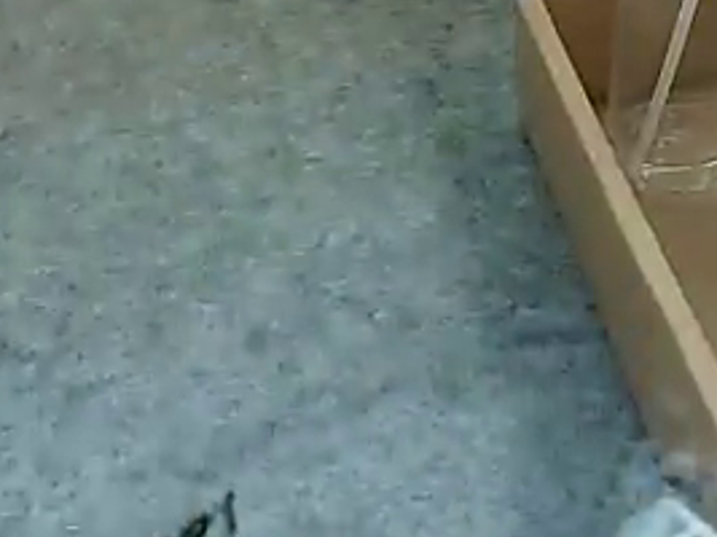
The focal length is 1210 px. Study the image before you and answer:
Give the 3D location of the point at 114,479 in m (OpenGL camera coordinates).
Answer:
(-0.055, -0.047, -0.267)

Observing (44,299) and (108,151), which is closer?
(44,299)

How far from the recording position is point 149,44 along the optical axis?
1.185 feet

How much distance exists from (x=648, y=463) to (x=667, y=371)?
0.031 metres

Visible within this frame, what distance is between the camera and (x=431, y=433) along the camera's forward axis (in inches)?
10.55

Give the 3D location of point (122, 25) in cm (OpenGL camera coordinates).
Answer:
(-7.1, 7.3, -36.8)

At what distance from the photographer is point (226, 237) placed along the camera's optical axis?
310mm

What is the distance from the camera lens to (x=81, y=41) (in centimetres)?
36.5

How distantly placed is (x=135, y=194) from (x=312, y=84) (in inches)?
2.36

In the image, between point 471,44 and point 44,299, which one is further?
point 471,44

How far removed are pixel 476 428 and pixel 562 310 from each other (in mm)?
38

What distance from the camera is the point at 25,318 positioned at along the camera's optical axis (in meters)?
0.299

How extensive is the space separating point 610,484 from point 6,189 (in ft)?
0.586

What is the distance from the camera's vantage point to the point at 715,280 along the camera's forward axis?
11.28 inches

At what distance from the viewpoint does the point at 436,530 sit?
9.96 inches

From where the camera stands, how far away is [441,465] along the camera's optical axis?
0.263 m

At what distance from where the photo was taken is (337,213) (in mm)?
312

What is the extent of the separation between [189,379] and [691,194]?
130 millimetres

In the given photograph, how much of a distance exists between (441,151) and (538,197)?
0.097 feet

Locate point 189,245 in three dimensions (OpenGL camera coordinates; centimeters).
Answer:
(-4.3, 0.6, -31.0)
